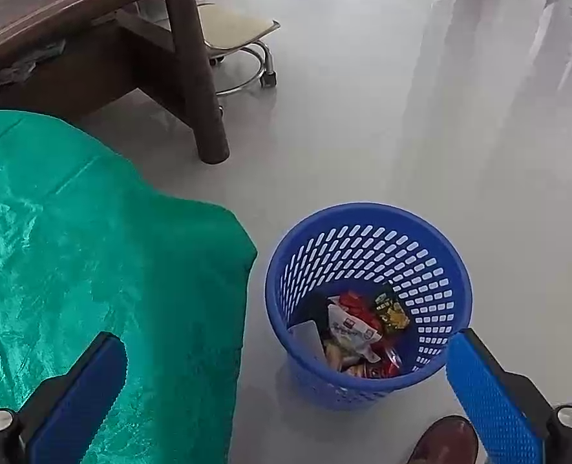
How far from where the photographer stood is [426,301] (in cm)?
56.7

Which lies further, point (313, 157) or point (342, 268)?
point (313, 157)

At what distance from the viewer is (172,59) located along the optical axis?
74.5 cm

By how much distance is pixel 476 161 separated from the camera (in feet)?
3.165

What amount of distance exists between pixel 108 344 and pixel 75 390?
0.022 metres

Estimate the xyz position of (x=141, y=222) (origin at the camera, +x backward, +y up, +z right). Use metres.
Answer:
(-0.257, 0.006, -0.098)

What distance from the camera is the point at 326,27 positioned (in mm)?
1405

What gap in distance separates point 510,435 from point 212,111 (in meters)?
0.857

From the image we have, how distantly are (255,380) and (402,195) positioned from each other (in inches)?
20.57

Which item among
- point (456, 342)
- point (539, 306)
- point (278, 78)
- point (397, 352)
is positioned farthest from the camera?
point (278, 78)

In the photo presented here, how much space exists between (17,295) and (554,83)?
5.851ft

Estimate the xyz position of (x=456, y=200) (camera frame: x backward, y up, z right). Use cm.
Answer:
(-87.8, 7.5, 40.5)

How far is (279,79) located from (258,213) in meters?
0.540

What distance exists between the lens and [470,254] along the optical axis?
0.790 m

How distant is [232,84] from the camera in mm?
1116

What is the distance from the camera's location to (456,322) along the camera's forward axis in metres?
0.444

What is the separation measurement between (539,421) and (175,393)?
0.179m

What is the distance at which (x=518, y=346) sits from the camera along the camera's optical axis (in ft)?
2.172

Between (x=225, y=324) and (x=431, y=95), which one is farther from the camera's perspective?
(x=431, y=95)

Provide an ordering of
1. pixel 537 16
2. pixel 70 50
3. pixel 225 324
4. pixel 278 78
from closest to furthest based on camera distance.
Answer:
pixel 225 324 < pixel 70 50 < pixel 278 78 < pixel 537 16

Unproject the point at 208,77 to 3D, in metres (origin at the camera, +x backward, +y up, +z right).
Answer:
(-0.775, 0.324, -0.163)

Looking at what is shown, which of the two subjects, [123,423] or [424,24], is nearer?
[123,423]

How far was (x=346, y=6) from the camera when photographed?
1.566 meters
